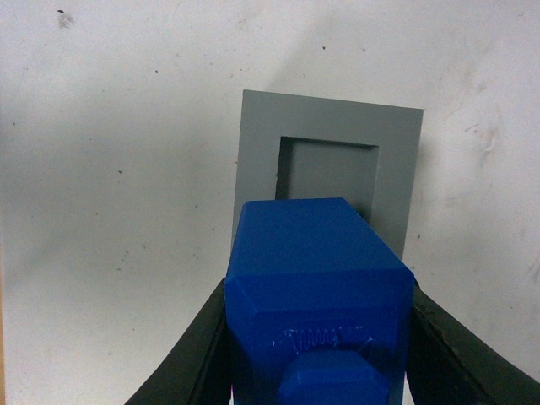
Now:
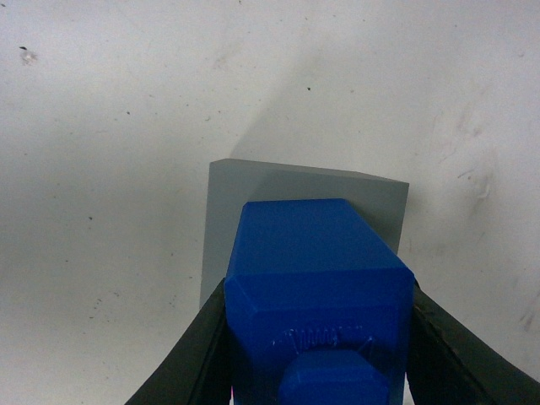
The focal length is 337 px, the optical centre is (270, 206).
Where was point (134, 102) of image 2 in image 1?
[162, 61]
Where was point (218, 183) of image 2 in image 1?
[249, 110]
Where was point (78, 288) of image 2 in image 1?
[107, 240]
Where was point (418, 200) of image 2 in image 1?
[428, 152]
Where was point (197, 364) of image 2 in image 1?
on the gripper
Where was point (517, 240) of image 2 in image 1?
[523, 192]
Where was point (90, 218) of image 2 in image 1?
[119, 171]
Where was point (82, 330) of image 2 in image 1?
[110, 282]
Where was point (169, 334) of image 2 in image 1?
[193, 286]
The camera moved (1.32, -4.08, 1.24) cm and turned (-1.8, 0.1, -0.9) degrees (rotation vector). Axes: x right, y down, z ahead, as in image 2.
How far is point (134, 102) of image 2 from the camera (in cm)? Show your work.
In image 1: (162, 61)
Lens distortion: small
Corrected for the turn = (162, 61) rotated by (1.8, -0.1, 0.9) degrees = (162, 46)
Shift in y = 46 - 102 = -56 px
Pixels from centre = 46 - 206 = -160 px
Depth = (focal length × move down - pixels from centre × move ahead) / shift = (337 × (-4.08) - (-160) × 1.24) / (-56) = (-1374.96 - (-198.4)) / (-56) = -1176.56 / (-56) = 21.0 cm
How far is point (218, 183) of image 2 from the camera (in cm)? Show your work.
In image 1: (249, 110)
Lens distortion: small
Corrected for the turn = (249, 110) rotated by (1.8, -0.1, 0.9) degrees = (250, 98)
Shift in y = 98 - 183 = -85 px
Pixels from centre = 98 - 206 = -108 px
Depth = (focal length × move down - pixels from centre × move ahead) / shift = (337 × (-4.08) - (-108) × 1.24) / (-85) = (-1374.96 - (-133.92)) / (-85) = -1241.04 / (-85) = 14.6 cm
